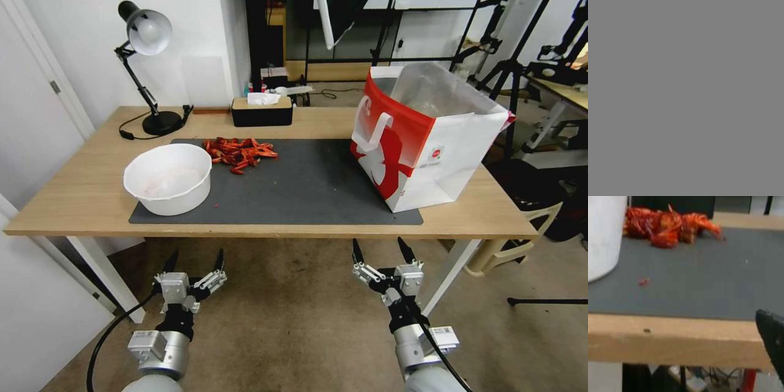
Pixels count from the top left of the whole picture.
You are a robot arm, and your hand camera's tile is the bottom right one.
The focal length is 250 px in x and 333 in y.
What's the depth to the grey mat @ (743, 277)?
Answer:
The grey mat @ (743, 277) sits about 13.8 in away.
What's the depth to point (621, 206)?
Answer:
Point (621, 206) sits about 10.8 in away.
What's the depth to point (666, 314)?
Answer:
Point (666, 314) sits about 9.2 in away.
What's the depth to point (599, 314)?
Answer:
Point (599, 314) sits about 8.5 in away.
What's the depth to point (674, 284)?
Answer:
Point (674, 284) sits about 11.6 in away.
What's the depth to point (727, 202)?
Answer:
Point (727, 202) sits about 112.3 in away.
